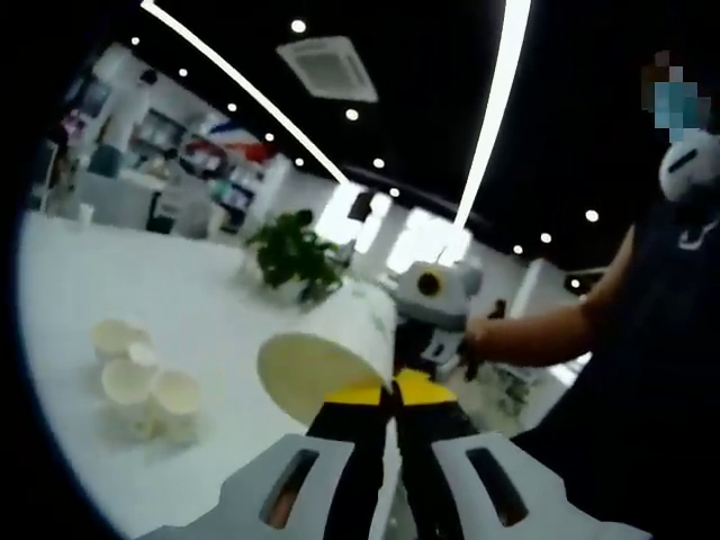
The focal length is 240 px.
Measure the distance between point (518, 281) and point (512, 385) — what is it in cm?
275.5

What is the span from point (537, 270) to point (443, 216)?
2.428 meters

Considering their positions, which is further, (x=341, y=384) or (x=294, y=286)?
(x=294, y=286)

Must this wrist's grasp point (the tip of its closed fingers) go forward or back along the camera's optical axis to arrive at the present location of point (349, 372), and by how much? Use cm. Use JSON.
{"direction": "back", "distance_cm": 3.0}

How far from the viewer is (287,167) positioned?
5.584m

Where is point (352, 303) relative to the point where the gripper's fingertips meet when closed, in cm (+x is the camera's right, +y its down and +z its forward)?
(-1.6, -3.4, 1.6)

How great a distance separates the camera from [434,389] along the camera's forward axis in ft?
0.303

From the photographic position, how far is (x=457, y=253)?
5.121 m

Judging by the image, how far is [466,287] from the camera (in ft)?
0.799

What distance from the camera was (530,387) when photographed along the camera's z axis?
7.829 feet

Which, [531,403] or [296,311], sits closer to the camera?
[296,311]

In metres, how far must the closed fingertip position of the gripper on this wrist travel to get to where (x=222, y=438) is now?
0.294

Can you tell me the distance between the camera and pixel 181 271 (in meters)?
0.567

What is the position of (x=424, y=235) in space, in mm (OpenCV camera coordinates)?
(938, -917, 5342)

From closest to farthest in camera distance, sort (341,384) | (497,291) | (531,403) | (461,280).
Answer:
(341,384), (461,280), (531,403), (497,291)

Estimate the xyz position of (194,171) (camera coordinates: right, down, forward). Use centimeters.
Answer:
(-372.6, -205.5, 326.2)

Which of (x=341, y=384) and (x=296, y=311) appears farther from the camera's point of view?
(x=296, y=311)

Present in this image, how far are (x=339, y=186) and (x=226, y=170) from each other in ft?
10.307

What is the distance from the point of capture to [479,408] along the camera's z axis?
229.3 centimetres

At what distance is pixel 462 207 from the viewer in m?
4.046

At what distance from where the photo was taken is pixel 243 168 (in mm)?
4368

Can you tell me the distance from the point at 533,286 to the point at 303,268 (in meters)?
4.726

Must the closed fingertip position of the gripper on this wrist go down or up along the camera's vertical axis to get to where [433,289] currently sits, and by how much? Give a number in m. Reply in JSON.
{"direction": "up", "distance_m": 0.037}

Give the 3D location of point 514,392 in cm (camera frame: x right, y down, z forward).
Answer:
(172.6, 152.4, 254.1)

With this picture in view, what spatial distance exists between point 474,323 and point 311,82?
112.40 inches

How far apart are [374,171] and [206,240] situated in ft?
13.250

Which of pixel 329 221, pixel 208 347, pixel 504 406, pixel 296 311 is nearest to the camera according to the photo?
pixel 208 347
